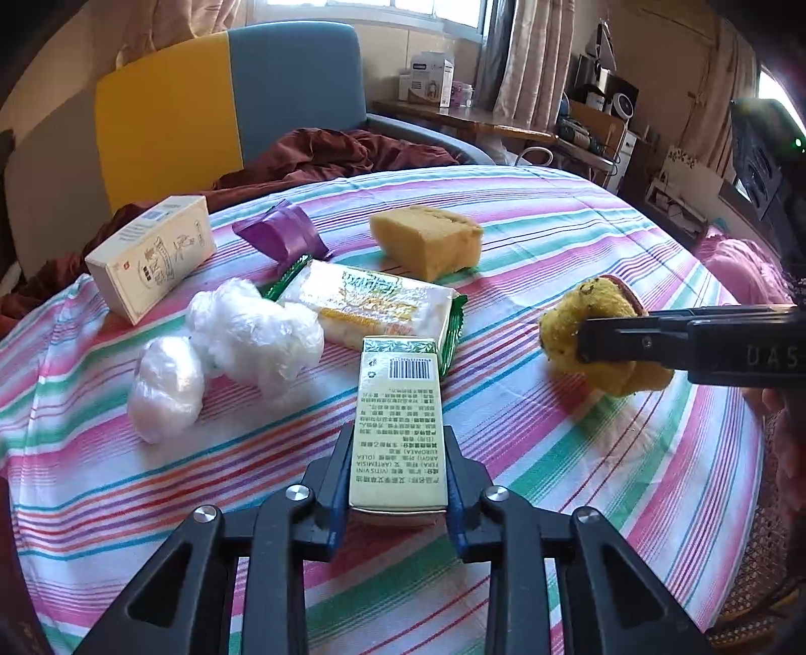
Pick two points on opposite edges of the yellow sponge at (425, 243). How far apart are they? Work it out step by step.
Real span ≈ 8.2 cm
Opposite edges: (371, 235), (481, 253)
Apparent span = √((481 − 371)² + (253 − 235)²) = 111 px
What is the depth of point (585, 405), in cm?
14.7
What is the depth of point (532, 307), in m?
0.200
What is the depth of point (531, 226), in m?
0.288
